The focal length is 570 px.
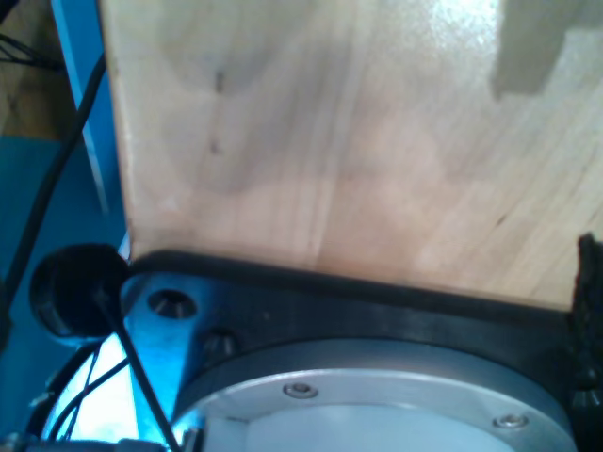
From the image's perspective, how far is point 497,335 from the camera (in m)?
0.136

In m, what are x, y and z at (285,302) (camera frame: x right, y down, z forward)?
(-0.003, 0.017, 0.135)

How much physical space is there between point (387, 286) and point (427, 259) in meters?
0.012

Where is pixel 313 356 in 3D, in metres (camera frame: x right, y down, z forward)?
(0.003, 0.030, 0.135)

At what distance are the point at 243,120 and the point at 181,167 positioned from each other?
0.059 feet

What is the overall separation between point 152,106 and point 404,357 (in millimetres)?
78

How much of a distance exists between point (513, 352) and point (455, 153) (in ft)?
0.195

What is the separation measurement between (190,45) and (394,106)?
36 millimetres

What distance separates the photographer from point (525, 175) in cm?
10.9

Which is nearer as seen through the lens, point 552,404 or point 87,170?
point 552,404

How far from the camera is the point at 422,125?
0.338 ft

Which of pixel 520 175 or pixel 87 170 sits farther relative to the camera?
pixel 87 170

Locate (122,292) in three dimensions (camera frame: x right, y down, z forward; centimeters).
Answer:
(-4.3, 1.5, 14.0)

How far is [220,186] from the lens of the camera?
0.386ft

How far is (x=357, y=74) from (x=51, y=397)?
0.178 meters

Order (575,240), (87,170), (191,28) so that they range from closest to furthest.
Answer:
1. (191,28)
2. (575,240)
3. (87,170)

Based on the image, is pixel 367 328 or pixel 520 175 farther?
pixel 367 328

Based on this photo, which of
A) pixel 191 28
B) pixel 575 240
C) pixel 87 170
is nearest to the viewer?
pixel 191 28

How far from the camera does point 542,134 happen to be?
10.2cm

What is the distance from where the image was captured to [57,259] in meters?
0.143

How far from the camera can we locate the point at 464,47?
0.092 metres

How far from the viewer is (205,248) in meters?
0.131

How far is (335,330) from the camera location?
5.44 inches
